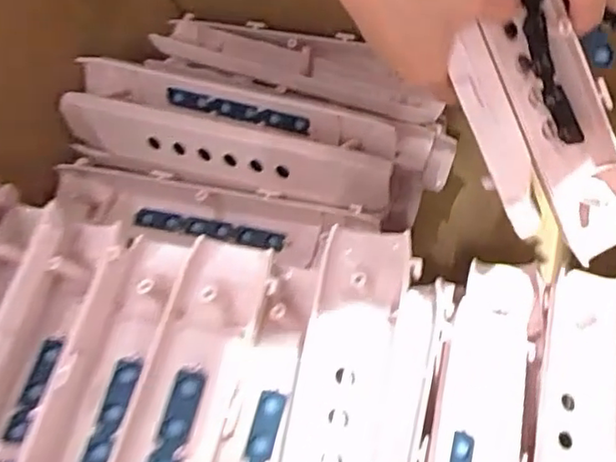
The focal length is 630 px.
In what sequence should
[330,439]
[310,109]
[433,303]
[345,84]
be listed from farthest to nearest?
1. [345,84]
2. [310,109]
3. [433,303]
4. [330,439]

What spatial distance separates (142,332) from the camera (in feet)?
1.44

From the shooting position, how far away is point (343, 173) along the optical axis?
1.574 feet

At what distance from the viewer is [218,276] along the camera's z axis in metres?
0.41

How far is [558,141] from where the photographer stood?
35.9cm

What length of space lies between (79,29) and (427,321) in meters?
0.39

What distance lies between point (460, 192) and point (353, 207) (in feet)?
0.45

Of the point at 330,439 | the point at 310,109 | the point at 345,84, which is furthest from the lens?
the point at 345,84

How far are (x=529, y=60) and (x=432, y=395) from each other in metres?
0.21

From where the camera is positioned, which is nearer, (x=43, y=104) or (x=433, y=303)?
(x=433, y=303)

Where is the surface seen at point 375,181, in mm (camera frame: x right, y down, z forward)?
(53, -38, 473)

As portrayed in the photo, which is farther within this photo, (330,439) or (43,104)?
(43,104)

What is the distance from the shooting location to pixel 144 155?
54.5 centimetres

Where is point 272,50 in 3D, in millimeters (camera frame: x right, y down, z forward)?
(-30, -175, 615)

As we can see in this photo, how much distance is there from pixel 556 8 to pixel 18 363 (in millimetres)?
385

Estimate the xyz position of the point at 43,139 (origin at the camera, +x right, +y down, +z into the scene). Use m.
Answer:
(-0.203, -0.077, 0.560)

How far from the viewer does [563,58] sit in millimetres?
356

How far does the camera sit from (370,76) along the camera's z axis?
0.62 metres

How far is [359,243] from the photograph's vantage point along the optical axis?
0.38 meters

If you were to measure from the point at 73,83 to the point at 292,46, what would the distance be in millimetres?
186

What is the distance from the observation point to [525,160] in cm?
34.9

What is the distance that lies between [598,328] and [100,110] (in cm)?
40.0

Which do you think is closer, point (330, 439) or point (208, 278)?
point (330, 439)
